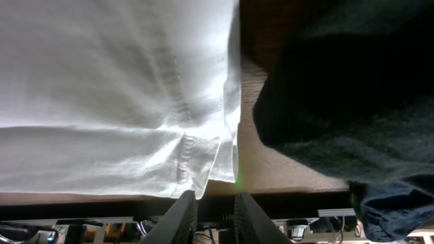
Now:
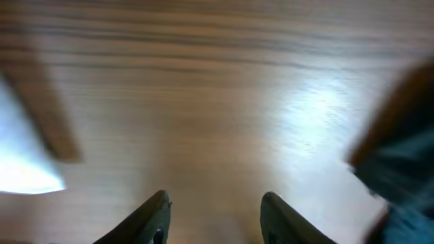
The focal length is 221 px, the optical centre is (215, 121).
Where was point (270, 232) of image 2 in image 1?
on the gripper
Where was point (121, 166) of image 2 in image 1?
out of view
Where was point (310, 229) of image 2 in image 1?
on the gripper
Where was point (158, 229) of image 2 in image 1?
on the gripper
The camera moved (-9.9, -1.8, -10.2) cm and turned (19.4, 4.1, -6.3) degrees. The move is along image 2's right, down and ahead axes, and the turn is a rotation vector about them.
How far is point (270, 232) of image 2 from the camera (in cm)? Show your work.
In image 1: it moves with the camera, so can't triangulate
Depth by eye ≈ 8.2 cm
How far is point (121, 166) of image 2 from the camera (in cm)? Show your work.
In image 1: out of view, so can't triangulate
Depth by eye ≈ 21.6 cm
